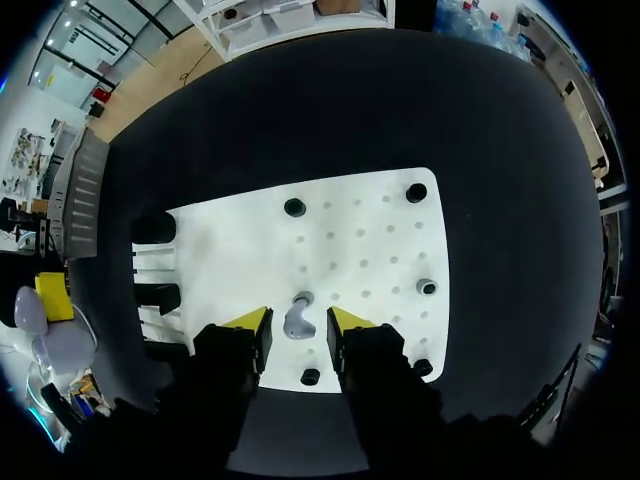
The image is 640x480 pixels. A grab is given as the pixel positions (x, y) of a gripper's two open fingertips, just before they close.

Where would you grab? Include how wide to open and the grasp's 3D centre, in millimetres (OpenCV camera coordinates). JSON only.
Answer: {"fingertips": [[161, 271], [165, 316]], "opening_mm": 43, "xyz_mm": [-132, 56, 155]}

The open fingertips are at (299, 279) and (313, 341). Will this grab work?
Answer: Yes

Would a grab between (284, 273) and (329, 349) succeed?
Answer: Yes

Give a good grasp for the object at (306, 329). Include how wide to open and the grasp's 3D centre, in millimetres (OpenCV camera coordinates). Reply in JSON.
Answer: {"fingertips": [[278, 315], [336, 305]], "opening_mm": 38, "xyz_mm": [0, 49, 127]}

